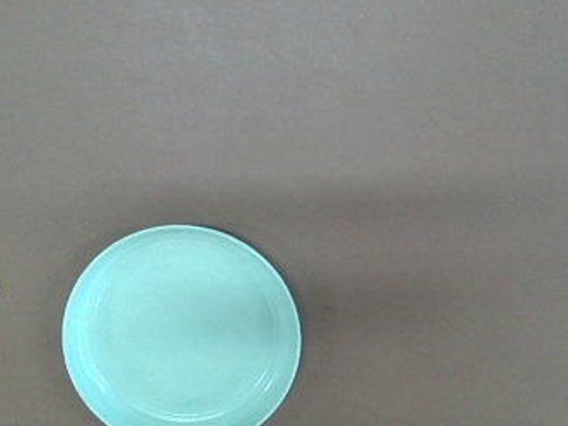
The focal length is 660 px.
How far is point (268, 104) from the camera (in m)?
0.543
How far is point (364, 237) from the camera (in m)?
0.559
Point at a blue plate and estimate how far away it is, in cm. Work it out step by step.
Location: (181, 326)
Edges: (63, 338), (299, 338)
Size in pixels = 299 - 63 = 236 px
Actual size: about 19.7 cm
Depth = focal length * actual size / size in pixels = 660 * 19.7 / 236 = 55.1 cm
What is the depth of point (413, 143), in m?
0.546
